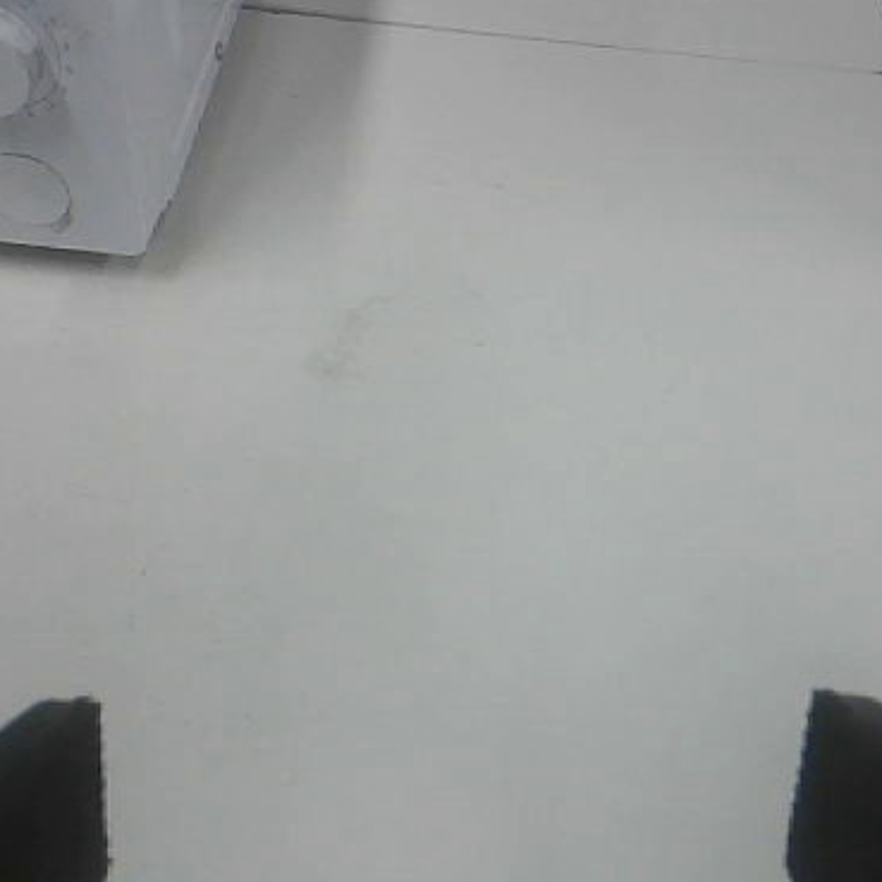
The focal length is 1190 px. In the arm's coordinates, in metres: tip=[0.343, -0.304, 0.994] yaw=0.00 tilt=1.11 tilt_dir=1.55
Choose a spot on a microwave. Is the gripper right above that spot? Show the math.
Microwave: pixel (70, 65)
Where the gripper would land: below the image
Gap right in the image: about -0.127 m
Gap up in the image: about 0.346 m
Image right, in the arm's axes = (cos(yaw), sin(yaw)) = (cos(0.00), sin(0.00)) = (1.000, 0.000)
Image up, in the arm's axes = (-sin(yaw), cos(yaw)) = (0.000, 1.000)
Move = gap right * image right + gap up * image up = -0.127 * (1.000, 0.000) + 0.346 * (0.000, 1.000) = (-0.127, 0.346) m
New position = tip + move = (0.343, -0.304) + (-0.127, 0.346) = (0.216, 0.042) m
Length of the move = sqrt((-0.127)^2 + 0.346^2) = 0.369 m
Lined up (within 0.02 m)? 0.369 >= 0.02, so no
